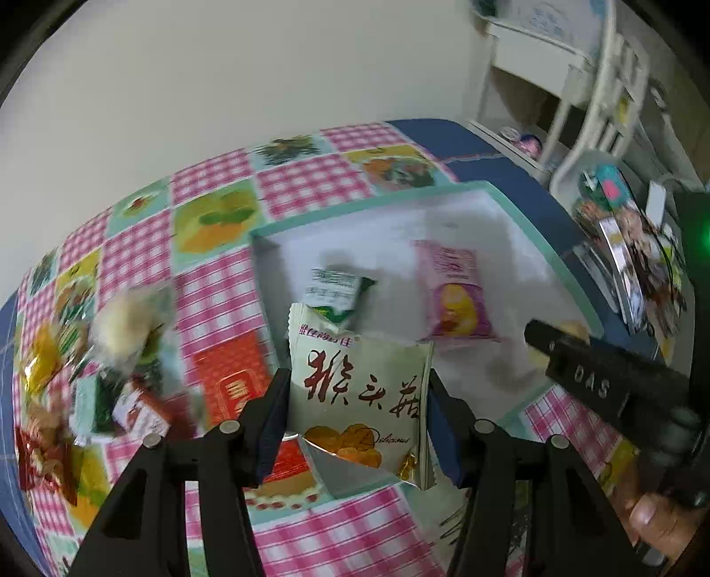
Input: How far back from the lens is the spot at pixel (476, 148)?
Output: 40.5 centimeters
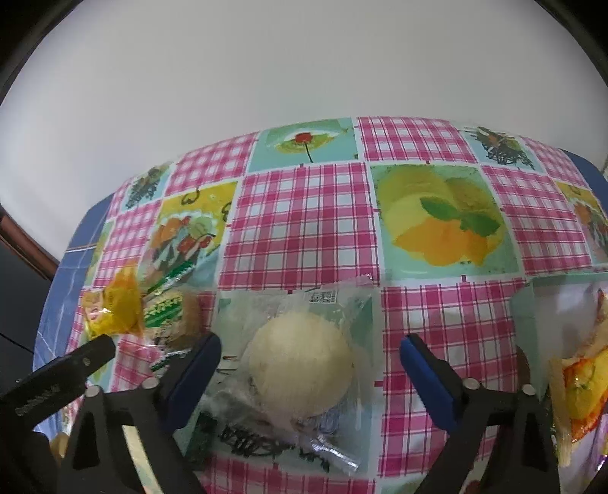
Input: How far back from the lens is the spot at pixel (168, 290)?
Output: 16.1 centimeters
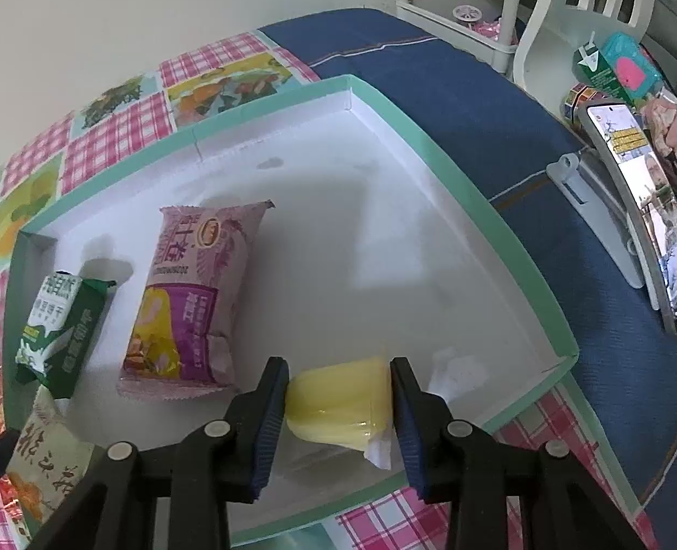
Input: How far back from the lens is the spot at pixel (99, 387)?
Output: 14.5 centimeters
